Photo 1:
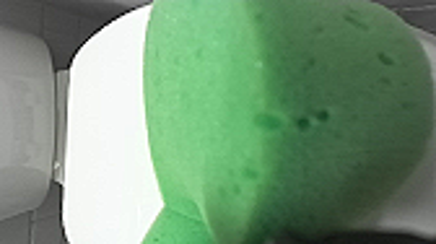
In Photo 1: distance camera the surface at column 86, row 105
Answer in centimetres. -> about 31 cm
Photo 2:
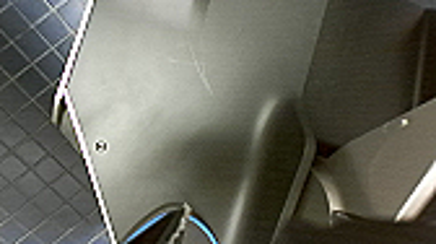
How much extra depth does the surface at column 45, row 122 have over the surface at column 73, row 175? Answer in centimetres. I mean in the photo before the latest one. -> about 7 cm
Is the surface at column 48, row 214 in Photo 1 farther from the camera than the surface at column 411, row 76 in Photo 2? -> yes
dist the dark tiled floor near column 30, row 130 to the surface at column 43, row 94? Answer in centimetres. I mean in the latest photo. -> about 8 cm
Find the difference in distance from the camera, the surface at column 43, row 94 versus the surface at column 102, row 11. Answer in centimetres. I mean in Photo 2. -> about 27 cm
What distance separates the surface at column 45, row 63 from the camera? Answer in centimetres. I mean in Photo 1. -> about 40 cm
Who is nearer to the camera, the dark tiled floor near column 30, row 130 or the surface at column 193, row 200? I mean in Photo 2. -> the surface at column 193, row 200
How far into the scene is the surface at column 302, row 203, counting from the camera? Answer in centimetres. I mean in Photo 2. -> about 21 cm
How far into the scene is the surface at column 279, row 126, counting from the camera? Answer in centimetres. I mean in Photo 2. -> about 23 cm
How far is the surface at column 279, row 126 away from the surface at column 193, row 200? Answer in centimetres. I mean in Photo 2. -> about 11 cm
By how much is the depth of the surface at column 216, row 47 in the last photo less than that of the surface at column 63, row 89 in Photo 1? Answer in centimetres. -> 18 cm
